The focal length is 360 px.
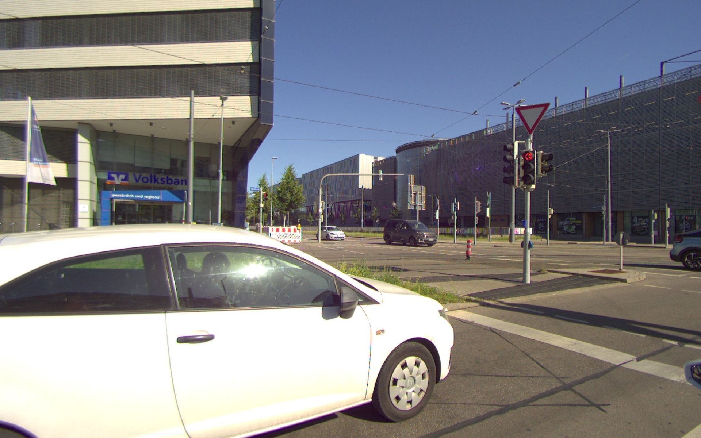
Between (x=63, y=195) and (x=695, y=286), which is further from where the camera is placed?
(x=63, y=195)

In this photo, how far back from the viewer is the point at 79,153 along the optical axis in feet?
87.6

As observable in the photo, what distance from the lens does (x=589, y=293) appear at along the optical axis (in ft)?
24.6

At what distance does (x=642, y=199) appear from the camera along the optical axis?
54203 mm

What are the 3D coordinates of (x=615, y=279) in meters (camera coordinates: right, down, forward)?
(6.85, 1.45, 9.40)

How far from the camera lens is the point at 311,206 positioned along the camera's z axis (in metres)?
28.1

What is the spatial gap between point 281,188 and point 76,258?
3447 cm

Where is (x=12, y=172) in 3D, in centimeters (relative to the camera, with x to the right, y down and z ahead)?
(-2597, -364, 2743)

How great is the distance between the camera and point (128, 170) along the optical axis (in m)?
29.7

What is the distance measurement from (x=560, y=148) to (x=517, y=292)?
69.9m

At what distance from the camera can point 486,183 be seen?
3141 inches

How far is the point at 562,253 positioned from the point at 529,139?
11573 mm

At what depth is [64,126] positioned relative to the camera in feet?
92.3

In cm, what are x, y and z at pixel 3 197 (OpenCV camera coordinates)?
(-2849, -191, 2925)

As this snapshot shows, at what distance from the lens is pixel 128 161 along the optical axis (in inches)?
1298

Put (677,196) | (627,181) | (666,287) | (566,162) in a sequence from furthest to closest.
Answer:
(566,162) > (627,181) > (677,196) > (666,287)

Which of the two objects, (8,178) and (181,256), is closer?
(181,256)

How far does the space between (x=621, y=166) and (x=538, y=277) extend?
201 ft

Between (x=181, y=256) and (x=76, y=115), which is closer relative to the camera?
(x=181, y=256)

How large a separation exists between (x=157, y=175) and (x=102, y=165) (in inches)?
219

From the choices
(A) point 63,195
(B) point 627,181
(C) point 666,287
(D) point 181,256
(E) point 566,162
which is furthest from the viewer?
(E) point 566,162

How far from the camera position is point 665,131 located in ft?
169

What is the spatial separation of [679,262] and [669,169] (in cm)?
5232
